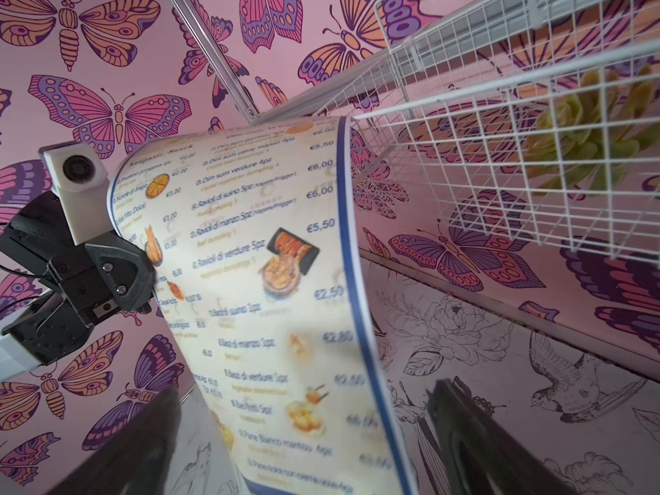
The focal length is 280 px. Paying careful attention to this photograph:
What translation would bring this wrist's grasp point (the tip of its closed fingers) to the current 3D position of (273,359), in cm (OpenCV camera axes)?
(-1.8, -0.1, 3.1)

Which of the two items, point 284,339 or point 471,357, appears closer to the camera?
point 284,339

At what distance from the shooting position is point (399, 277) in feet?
2.11

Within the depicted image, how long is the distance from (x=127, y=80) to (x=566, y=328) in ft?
3.06

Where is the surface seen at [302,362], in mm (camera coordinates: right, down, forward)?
(-13, 46, 120)

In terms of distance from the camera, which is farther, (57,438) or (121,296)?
(57,438)

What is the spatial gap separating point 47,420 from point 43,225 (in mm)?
694

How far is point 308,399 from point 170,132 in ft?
2.38

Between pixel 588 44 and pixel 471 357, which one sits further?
pixel 471 357

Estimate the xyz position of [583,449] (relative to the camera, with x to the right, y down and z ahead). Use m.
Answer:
(0.277, 0.207, 0.335)

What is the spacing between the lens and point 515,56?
26.6 cm

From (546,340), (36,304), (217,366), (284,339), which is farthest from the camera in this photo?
(546,340)

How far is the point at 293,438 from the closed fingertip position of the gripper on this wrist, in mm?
58

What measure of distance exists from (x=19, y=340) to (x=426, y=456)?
500mm

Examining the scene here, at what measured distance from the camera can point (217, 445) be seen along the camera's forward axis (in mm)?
565

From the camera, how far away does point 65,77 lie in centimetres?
52.8

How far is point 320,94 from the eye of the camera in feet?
1.43

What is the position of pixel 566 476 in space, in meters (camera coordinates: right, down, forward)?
(0.252, 0.229, 0.327)

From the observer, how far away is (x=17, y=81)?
1.614ft

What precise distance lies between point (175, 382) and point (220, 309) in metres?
0.82

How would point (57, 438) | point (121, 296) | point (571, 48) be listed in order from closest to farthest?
point (121, 296) → point (571, 48) → point (57, 438)

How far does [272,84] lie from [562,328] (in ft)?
2.14

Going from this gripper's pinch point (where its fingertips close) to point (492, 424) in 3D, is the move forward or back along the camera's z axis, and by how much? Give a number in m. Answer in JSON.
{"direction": "back", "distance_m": 0.017}

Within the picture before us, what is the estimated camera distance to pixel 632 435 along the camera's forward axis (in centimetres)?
32.7

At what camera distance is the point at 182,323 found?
0.16 m

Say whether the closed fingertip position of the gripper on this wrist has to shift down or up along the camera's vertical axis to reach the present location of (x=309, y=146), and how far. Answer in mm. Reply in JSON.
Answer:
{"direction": "up", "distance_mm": 89}

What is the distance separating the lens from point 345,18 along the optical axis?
360 mm
